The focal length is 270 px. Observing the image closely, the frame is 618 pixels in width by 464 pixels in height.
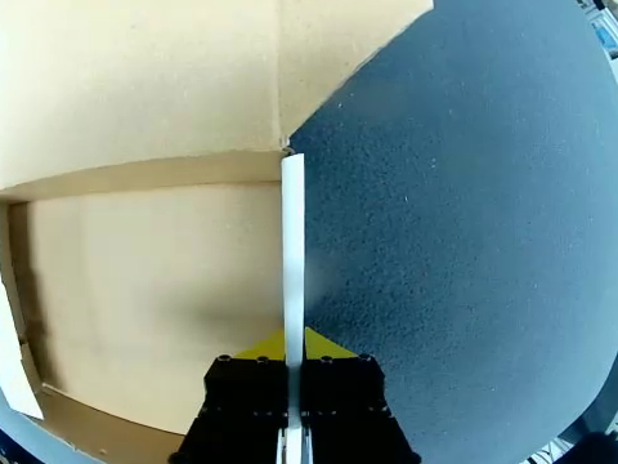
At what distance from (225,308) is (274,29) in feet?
0.402

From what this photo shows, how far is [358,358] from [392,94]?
0.348 feet

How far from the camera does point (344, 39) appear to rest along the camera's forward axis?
0.323 ft

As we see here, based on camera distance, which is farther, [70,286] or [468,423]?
[468,423]

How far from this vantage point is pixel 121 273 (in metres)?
0.099

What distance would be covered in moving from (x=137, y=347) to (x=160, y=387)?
0.024 m

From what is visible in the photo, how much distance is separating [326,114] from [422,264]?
0.076m

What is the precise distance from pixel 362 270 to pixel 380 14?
0.413ft

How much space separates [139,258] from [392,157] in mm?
116

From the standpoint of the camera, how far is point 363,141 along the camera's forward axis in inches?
4.21

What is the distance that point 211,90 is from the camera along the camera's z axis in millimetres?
93

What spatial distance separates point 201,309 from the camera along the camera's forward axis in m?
0.103

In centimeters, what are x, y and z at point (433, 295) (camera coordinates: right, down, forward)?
(5.7, 2.9, 11.3)

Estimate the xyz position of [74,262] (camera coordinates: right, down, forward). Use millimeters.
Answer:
(-117, 15, 97)

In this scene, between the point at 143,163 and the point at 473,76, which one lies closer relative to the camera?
the point at 143,163

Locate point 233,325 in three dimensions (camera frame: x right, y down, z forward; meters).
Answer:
(-0.031, 0.039, 0.104)

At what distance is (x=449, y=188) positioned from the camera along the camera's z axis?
0.362 feet

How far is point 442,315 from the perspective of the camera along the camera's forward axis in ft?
0.373

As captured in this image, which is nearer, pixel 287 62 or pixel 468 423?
pixel 287 62

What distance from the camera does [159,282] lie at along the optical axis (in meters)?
0.101

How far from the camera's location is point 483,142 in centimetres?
11.0
